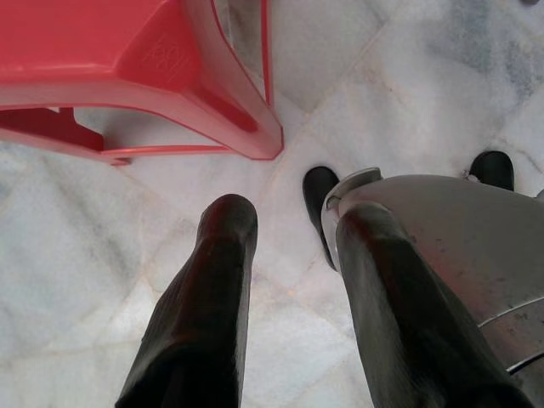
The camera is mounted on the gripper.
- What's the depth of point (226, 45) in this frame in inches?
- 10.8 in.
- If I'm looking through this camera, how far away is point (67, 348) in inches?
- 27.8 in.
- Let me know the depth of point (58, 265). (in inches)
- 26.8 in.
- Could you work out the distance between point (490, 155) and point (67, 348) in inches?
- 35.0 in.
